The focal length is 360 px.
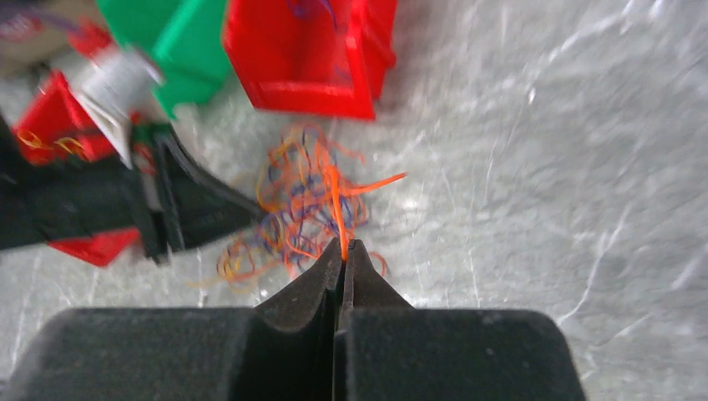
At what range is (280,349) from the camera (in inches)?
1.75

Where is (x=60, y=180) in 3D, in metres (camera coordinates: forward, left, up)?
(0.245, 0.205, 0.012)

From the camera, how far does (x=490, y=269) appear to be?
27.3 cm

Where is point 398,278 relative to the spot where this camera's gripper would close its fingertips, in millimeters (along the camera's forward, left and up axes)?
(152, -37, -47)

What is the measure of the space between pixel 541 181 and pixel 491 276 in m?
0.079

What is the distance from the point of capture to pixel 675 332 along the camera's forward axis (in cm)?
22.7

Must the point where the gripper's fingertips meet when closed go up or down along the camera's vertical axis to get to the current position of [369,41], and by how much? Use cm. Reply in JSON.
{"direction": "up", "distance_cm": 12.9}

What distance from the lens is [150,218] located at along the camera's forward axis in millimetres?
261

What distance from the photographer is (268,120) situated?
36.2 cm

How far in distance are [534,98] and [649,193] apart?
9.9 cm

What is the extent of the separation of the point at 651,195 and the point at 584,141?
0.054 meters

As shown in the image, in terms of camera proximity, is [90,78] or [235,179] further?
[235,179]

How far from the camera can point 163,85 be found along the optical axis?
1.099 ft

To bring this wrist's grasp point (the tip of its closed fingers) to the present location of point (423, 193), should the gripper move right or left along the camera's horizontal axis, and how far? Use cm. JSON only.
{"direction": "right", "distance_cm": 5.7}

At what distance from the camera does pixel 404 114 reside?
1.002 feet

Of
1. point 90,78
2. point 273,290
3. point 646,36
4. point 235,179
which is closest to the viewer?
point 90,78

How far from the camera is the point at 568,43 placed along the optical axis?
258mm

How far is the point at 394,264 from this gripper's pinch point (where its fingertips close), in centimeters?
16.1

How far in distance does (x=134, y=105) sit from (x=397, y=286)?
0.763 ft

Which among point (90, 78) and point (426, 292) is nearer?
point (90, 78)

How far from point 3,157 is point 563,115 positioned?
1.184 feet

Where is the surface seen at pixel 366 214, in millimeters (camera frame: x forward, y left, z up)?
(315, -6, -13)

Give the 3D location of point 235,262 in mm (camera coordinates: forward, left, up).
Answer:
(371, 128, -65)

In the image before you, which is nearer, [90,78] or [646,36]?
[90,78]

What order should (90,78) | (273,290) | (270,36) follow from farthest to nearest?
(273,290) > (270,36) > (90,78)

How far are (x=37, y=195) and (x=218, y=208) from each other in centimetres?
11.7

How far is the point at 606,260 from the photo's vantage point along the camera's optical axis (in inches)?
9.58
